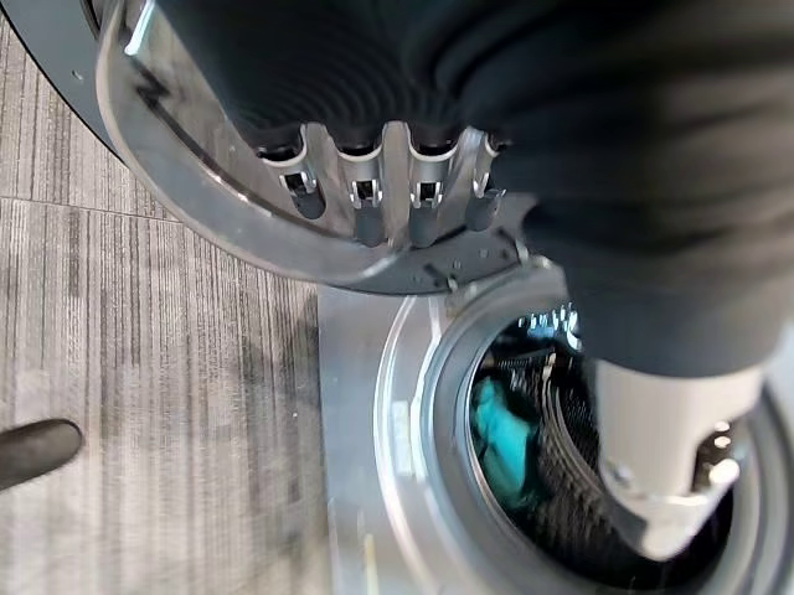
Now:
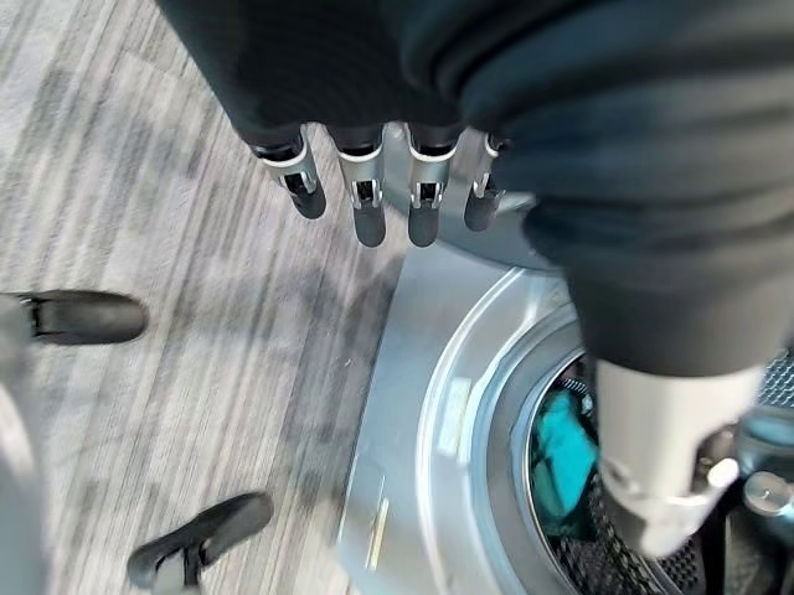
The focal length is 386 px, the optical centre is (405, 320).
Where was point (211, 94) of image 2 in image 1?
[70, 207]
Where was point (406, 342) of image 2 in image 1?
[343, 381]
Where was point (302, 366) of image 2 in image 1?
[250, 436]
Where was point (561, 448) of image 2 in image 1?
[499, 430]
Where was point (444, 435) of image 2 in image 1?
[400, 458]
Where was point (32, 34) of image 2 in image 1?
out of view
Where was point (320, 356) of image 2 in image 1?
[266, 420]
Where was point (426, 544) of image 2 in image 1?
[413, 562]
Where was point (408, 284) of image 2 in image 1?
[329, 322]
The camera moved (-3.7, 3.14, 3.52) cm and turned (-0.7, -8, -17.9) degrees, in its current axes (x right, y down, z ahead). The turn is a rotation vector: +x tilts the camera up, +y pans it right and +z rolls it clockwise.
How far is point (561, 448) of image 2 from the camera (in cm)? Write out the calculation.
Same point in image 1: (499, 430)
Lens distortion: small
Without the rotation = (499, 430) rotated by (0.7, 8, 17.9) degrees = (517, 462)
Shift in x = 517 - 561 = -44 px
Pixels from centre = 517 - 405 = 112 px
Depth = (focal length × move right - pixels from centre × move ahead) / shift = (386 × (-3.7) - 112 × 3.52) / (-44) = (-1428.2 - 394.24) / (-44) = -1822.44 / (-44) = 41.4 cm
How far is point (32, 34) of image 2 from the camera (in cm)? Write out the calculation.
Same point in image 1: out of view, so can't triangulate
Estimated depth ≈ 42.5 cm
